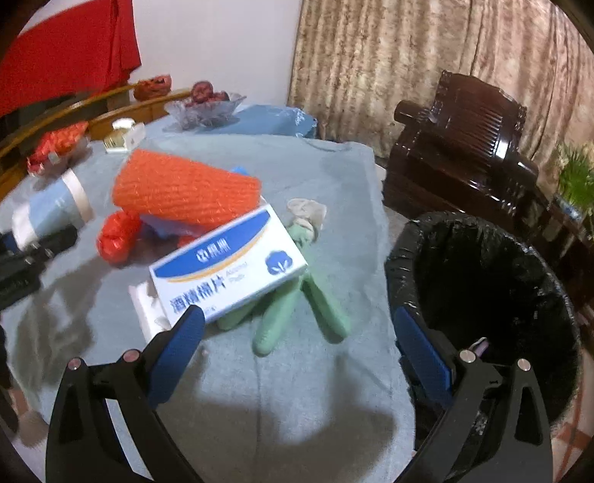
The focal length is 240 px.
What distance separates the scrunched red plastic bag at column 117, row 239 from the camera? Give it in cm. 18.6 cm.
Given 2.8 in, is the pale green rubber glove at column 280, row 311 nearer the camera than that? nope
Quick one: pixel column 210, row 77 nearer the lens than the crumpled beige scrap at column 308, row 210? nope
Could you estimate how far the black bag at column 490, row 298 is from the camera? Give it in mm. 290 mm from the camera.
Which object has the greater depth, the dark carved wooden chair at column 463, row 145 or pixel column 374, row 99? It would be pixel column 374, row 99.
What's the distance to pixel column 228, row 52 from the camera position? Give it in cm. That's 144.9 cm.
